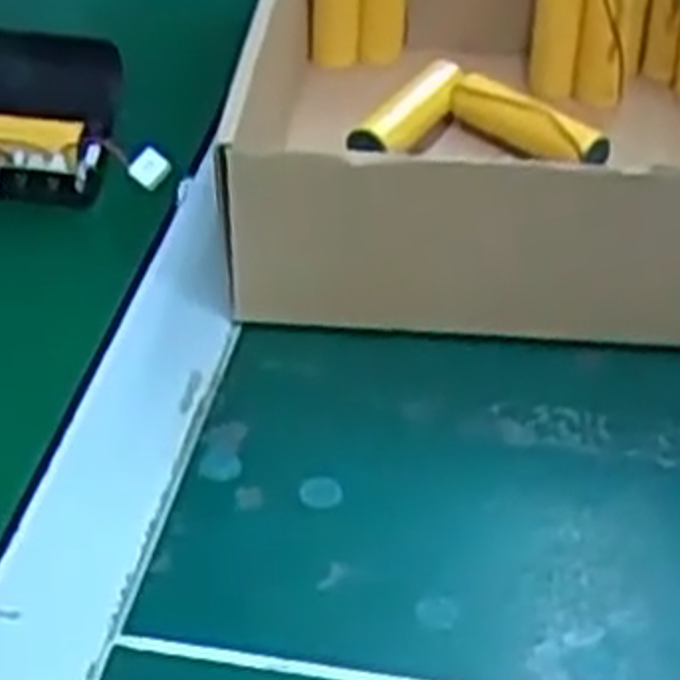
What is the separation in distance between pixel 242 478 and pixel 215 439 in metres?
0.025

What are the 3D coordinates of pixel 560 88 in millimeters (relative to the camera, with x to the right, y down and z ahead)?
(96, -110, 646)

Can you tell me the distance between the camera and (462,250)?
1.634 ft

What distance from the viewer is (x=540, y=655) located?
1.371 feet

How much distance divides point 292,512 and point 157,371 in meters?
0.081

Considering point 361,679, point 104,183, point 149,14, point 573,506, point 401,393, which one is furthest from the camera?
point 149,14

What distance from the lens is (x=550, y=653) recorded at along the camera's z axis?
0.419m

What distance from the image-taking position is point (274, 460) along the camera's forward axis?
1.565 feet

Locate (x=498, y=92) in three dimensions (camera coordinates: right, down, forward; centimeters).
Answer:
(6.7, -10.5, 62.6)

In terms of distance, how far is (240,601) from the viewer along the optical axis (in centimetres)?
43.0

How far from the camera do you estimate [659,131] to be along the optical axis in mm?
643

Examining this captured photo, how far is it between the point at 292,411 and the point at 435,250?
7.3 centimetres

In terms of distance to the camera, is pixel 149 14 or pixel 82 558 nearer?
pixel 82 558

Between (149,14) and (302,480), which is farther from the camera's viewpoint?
(149,14)

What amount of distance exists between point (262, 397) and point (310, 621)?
104 mm

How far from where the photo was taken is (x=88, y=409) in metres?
0.490

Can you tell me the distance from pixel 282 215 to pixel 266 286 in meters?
0.033

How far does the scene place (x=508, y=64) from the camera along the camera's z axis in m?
0.717

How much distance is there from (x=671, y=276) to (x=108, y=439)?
0.195m

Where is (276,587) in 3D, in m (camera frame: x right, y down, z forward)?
(-0.019, 0.073, 0.435)

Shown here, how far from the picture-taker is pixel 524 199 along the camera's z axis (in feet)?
1.581

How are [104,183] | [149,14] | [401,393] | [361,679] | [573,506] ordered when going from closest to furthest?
[361,679]
[573,506]
[401,393]
[104,183]
[149,14]

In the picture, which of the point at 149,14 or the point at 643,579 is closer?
the point at 643,579
